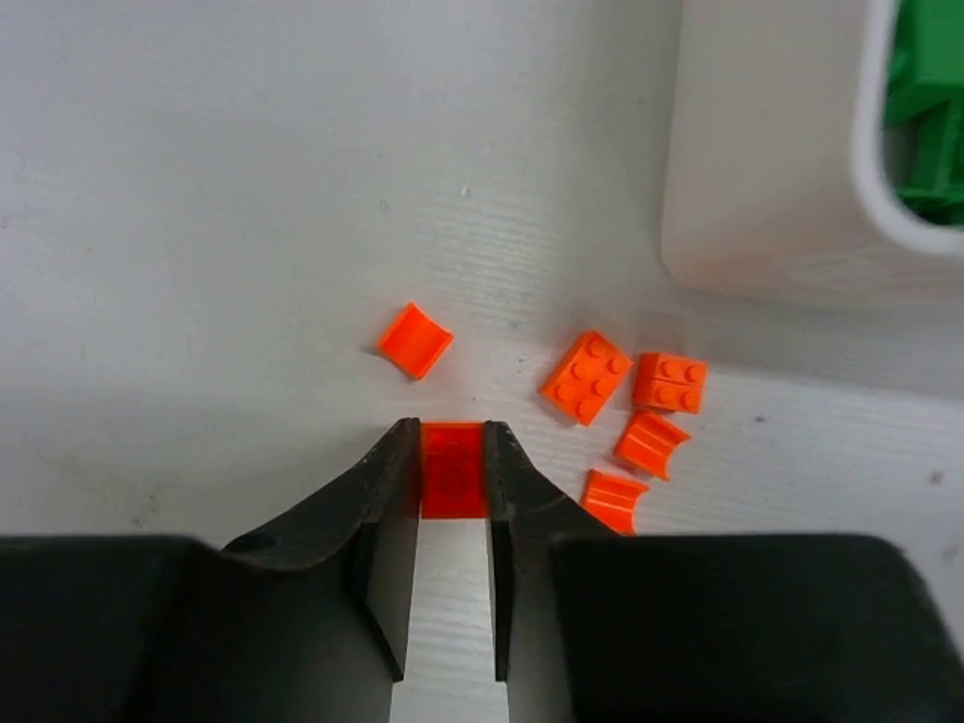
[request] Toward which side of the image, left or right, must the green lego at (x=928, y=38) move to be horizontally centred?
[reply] left
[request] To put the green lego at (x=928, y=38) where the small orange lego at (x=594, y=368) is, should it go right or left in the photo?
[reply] left
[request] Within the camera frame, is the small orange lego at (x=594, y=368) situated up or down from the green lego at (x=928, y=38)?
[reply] down
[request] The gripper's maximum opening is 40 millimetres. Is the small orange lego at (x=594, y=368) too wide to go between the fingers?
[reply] nope
